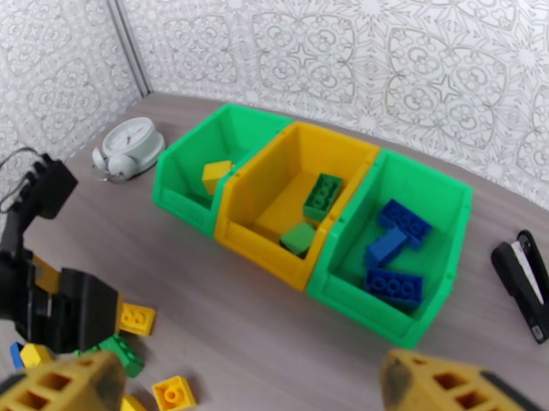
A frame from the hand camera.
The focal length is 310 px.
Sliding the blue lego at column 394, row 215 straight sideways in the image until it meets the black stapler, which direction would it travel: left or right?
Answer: right
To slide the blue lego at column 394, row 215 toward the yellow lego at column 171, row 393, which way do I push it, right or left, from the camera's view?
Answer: left
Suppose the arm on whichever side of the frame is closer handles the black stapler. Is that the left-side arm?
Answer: no
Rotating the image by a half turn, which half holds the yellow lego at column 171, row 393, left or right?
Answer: right
